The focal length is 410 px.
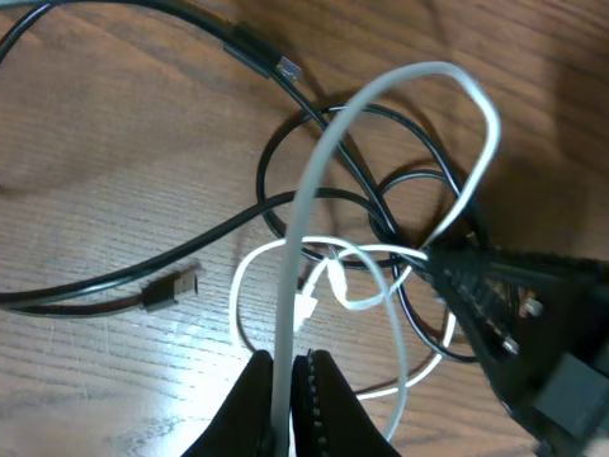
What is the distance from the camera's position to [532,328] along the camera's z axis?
17.4 cm

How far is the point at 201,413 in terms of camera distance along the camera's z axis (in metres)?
0.248

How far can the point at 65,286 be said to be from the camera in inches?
8.68

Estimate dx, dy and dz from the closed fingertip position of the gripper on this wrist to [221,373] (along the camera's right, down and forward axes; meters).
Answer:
(-0.046, 0.053, 0.150)

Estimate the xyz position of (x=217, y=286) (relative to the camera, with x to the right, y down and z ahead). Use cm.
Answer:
(-5.0, 3.3, 23.4)

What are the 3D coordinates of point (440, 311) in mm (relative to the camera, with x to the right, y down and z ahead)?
(85, 52, 259)

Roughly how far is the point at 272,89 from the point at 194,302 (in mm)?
126

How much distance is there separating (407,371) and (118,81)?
23.8 cm

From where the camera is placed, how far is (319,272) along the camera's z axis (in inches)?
9.42

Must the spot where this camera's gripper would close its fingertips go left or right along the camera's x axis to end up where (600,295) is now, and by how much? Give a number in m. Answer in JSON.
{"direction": "right", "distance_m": 0.114}

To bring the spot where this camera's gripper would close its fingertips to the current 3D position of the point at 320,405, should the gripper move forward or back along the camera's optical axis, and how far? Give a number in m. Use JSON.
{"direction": "back", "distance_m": 0.026}

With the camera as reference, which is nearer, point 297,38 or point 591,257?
point 297,38

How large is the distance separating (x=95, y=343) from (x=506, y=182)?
0.846 feet

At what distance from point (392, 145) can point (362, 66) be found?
0.150 feet

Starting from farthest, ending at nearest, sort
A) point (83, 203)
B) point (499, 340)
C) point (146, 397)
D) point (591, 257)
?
point (591, 257) > point (146, 397) > point (83, 203) > point (499, 340)

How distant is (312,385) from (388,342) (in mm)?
193

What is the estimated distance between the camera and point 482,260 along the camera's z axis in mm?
201

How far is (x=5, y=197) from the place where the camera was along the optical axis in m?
0.207

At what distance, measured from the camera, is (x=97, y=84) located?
0.666 ft

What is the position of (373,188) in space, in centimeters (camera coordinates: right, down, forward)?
(3.8, -2.2, 23.2)

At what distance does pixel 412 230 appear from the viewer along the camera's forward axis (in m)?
0.246

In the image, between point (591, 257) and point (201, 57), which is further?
point (591, 257)

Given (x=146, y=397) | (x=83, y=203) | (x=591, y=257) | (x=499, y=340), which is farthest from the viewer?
(x=591, y=257)

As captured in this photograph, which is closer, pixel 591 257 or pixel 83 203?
pixel 83 203

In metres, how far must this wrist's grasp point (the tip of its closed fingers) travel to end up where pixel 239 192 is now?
0.144

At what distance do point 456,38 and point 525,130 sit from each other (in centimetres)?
6.8

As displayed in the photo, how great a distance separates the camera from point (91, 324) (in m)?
0.227
